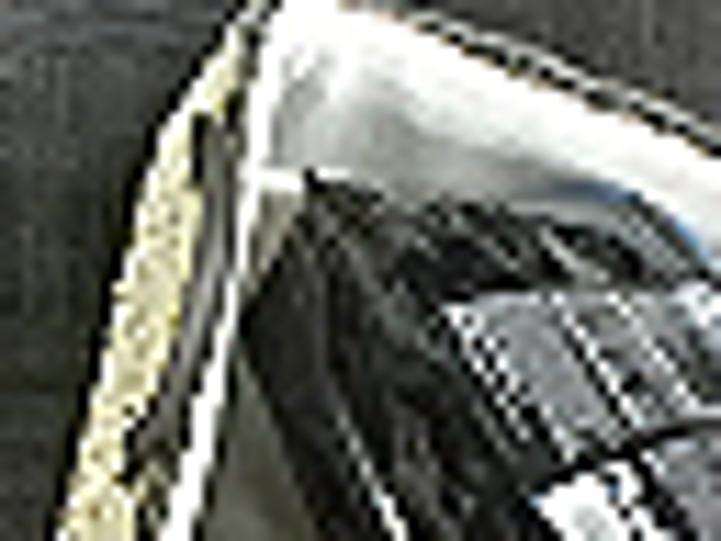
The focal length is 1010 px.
(1) I want to know how far the spot at pixel (704,219) is from the spot at pixel (388,422).
(1) 0.291m
(2) 0.150m
Solution: (1) 0.291m
(2) In terms of distance to the camera, which is greater: the spot at pixel (388,422) or the spot at pixel (704,219)?
(1) the spot at pixel (388,422)
(2) the spot at pixel (704,219)
Solution: (2) the spot at pixel (704,219)
(3) ok so the spot at pixel (568,231) and the black bag @ (636,479), which one is further away from the camera in this shot
(1) the spot at pixel (568,231)
(2) the black bag @ (636,479)
Solution: (1) the spot at pixel (568,231)
(4) Give me the range from the camera to the spot at pixel (681,129).
(1) 0.831m
(2) 0.506m
Solution: (2) 0.506m
(5) Which is nearer in depth, the spot at pixel (546,118) or the spot at pixel (715,50)?
(1) the spot at pixel (715,50)
(2) the spot at pixel (546,118)
Solution: (2) the spot at pixel (546,118)
